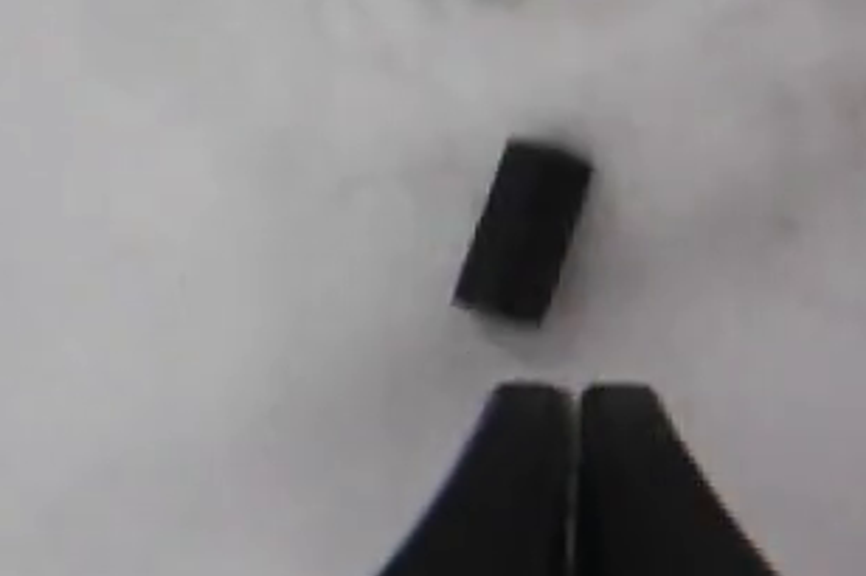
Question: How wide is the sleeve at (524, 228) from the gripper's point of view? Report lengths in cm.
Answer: Somewhere near 1.8 centimetres.

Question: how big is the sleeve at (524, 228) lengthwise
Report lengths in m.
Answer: 0.037 metres, roughly.

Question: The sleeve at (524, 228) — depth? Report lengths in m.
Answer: Looks like 0.271 metres.

